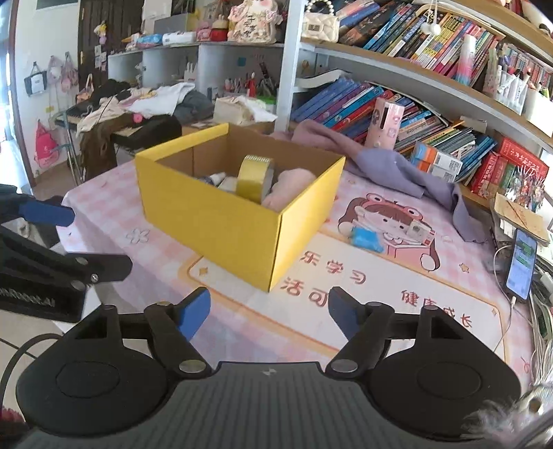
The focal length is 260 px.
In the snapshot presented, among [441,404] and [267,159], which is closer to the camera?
[441,404]

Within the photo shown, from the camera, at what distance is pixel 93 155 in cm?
73.7

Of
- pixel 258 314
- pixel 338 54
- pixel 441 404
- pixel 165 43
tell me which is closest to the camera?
pixel 441 404

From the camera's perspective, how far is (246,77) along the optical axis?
98.9 cm

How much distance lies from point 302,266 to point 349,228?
141 mm

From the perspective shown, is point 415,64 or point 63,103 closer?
point 415,64

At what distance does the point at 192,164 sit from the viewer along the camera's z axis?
43.8 centimetres

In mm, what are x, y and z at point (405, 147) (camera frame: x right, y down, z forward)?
(411, -249, 664)

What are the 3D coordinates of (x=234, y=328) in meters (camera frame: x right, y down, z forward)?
(-0.038, 0.109, 0.272)

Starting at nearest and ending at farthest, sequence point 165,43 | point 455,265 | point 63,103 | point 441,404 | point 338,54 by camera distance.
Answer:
point 441,404, point 455,265, point 338,54, point 165,43, point 63,103

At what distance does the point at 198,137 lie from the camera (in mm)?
416

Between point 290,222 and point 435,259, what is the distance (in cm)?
32.0

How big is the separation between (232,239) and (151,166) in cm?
14.8

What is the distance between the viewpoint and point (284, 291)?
1.053 ft

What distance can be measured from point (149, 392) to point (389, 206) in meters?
0.573

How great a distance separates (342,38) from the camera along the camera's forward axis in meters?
0.580

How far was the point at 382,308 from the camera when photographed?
8.7 cm

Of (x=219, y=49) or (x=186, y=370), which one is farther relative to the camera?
(x=219, y=49)

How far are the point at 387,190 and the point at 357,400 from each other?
628 millimetres

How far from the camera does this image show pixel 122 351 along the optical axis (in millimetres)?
56

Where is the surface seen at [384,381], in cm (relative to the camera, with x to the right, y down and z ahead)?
(2.7, 3.5, 4.8)

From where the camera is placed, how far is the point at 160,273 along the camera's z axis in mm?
318

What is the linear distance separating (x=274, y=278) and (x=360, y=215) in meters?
0.264
